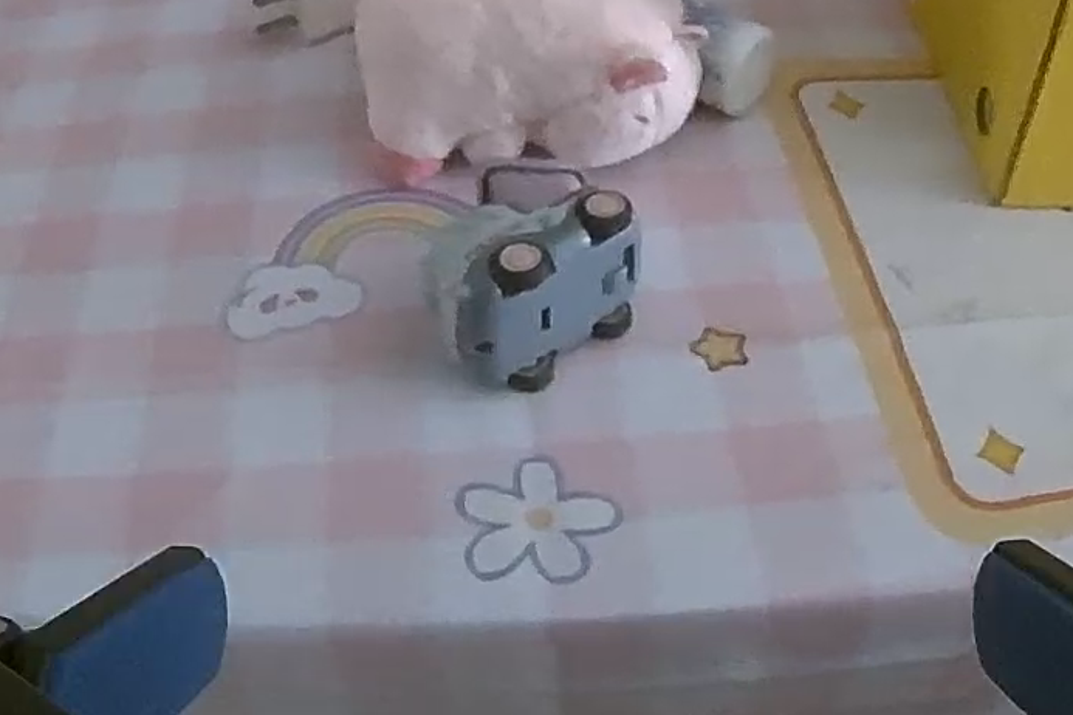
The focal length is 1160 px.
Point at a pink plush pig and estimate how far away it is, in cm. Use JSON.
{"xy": [524, 59], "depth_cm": 34.1}
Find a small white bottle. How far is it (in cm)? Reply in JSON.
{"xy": [733, 59], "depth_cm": 38.2}
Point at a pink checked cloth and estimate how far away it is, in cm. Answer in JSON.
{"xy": [106, 198], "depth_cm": 36.1}
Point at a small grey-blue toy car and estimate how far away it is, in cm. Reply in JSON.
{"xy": [542, 283], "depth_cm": 29.6}
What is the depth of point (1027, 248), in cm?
36.3
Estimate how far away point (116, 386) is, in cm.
30.7
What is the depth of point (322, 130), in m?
0.39
